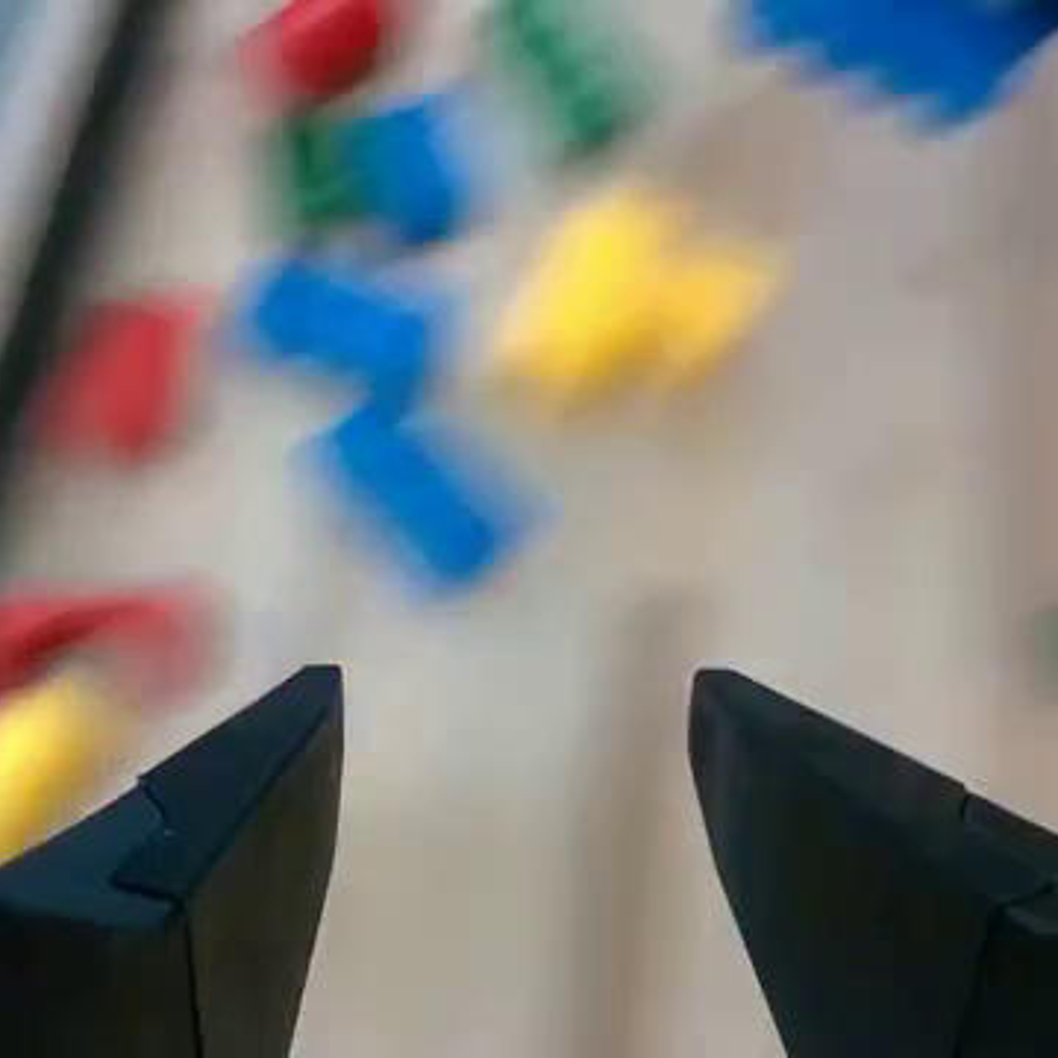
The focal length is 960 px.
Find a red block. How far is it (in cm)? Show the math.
Location: (119, 383)
Edge pixels: (59, 366), (187, 384)
Size in the image = √((187 - 59)² + (384 - 366)²) = 129 px
Actual size ≈ 4.0 cm
Depth = focal length · actual size / size in the image = 960 · 4.0 / 129 = 29.8 cm
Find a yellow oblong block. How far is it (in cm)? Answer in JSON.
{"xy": [22, 768], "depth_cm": 25.6}
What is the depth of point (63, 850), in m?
0.06
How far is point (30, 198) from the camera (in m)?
0.32
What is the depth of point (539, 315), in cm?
30.7
